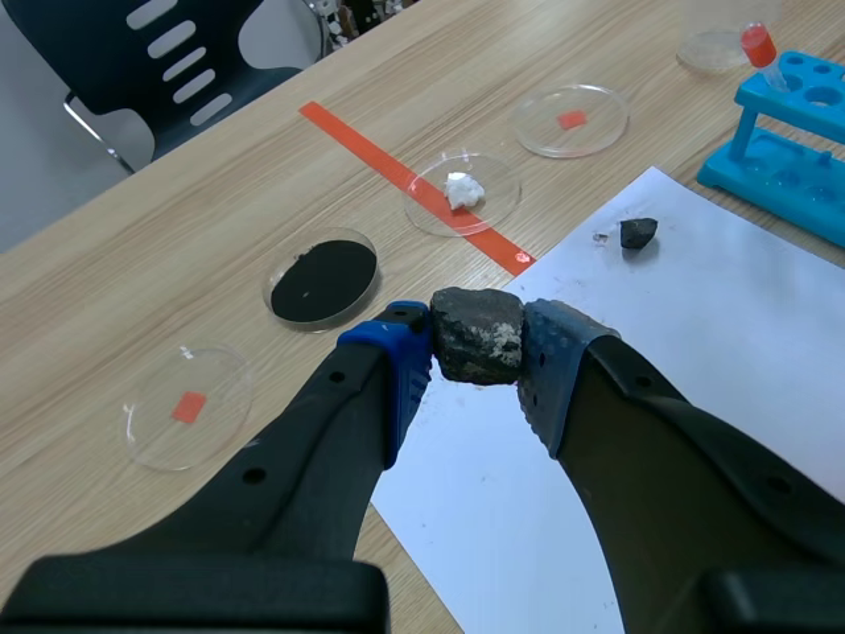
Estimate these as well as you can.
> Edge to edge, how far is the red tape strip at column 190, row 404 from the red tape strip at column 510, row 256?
211 mm
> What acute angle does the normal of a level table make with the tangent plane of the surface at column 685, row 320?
90°
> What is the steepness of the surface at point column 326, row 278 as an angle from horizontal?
3°
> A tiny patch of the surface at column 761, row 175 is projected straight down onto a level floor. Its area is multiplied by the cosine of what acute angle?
4°
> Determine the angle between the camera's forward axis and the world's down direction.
37°
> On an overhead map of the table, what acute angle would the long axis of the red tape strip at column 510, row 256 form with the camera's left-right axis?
53°
